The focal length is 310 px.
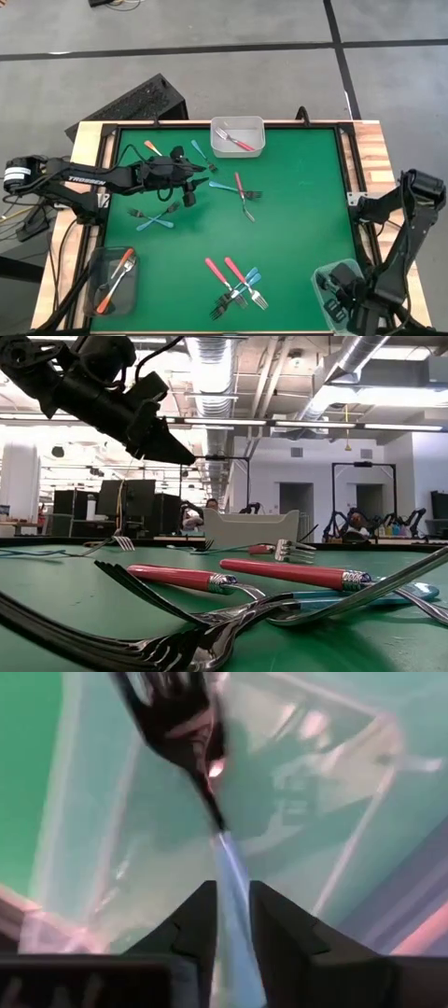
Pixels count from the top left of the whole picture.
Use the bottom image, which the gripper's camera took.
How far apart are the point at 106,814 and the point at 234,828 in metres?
0.067

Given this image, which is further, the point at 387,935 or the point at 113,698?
the point at 387,935

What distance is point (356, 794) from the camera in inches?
6.05

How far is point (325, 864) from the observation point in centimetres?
16.7

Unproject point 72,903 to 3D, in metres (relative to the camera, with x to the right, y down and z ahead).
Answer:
(-0.091, 0.037, 0.176)

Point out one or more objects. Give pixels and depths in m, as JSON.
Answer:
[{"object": "teal fork", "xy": [200, 775], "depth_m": 0.140}]

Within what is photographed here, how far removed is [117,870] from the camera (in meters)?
0.168

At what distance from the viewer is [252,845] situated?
164mm

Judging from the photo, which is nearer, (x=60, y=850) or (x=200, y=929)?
(x=200, y=929)

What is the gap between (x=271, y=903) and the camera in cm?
8.6

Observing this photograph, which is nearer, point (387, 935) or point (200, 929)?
point (200, 929)

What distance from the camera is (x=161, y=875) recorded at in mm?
169

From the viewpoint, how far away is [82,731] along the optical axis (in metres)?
0.141

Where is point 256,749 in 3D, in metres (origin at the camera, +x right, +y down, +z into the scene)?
(0.015, -0.042, 0.145)

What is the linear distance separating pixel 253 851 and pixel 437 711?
0.103 meters

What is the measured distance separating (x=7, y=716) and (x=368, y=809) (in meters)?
0.180

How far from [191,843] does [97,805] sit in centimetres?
5.3

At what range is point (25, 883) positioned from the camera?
0.557ft
